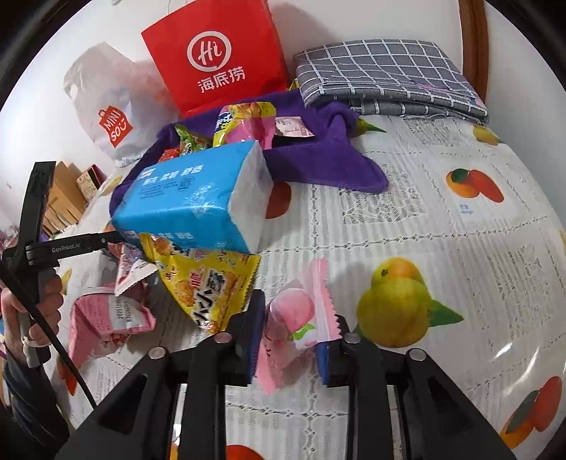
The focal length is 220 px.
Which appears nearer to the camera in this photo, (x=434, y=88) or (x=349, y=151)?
(x=349, y=151)

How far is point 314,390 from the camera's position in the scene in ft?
0.35

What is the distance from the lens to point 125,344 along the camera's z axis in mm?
145

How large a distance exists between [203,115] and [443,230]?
0.43m

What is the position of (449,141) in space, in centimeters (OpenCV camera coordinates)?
(22.4, -13.8, 21.6)

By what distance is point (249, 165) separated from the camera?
16.5 centimetres

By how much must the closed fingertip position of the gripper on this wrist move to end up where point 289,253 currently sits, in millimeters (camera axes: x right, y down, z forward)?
(1, -27, 41)

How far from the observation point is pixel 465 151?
198 millimetres

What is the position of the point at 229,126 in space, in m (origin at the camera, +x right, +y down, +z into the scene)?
(-0.069, -0.135, 0.227)

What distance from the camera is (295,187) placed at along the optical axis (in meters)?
0.21

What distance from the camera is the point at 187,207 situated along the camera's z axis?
143 mm

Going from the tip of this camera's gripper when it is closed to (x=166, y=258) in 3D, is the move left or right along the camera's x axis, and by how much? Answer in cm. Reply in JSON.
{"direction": "left", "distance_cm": 8.0}

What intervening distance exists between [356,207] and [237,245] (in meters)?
0.11

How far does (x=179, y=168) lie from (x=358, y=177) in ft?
0.54

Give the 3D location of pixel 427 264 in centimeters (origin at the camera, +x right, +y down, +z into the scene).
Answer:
(10.4, 1.7, 13.7)

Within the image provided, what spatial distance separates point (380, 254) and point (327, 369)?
0.11 metres

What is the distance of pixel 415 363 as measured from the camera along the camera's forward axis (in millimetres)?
57

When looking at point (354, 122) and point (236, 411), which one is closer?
point (236, 411)

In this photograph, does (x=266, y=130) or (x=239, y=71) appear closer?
(x=266, y=130)

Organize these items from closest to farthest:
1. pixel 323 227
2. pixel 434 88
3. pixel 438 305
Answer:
pixel 438 305
pixel 323 227
pixel 434 88

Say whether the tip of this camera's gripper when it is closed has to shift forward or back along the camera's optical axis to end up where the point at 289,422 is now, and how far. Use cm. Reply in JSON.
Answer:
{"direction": "back", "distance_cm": 3.2}

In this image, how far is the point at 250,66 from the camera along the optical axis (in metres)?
0.29

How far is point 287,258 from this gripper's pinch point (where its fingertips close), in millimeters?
46

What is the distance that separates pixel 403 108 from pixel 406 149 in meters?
0.10

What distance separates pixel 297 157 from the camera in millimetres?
196

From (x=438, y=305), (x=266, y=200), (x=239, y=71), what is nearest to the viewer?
(x=438, y=305)

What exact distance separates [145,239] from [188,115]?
0.37 metres
